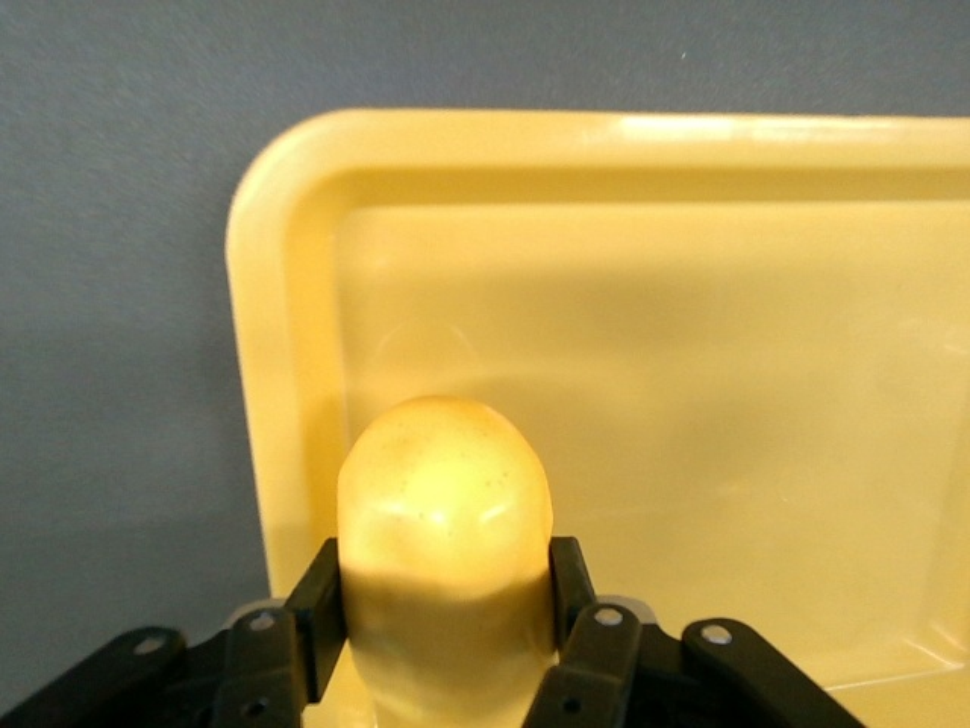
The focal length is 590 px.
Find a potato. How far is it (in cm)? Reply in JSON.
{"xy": [446, 533], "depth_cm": 12.9}
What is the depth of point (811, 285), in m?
0.210
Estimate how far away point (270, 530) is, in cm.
17.4
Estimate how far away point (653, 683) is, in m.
0.105
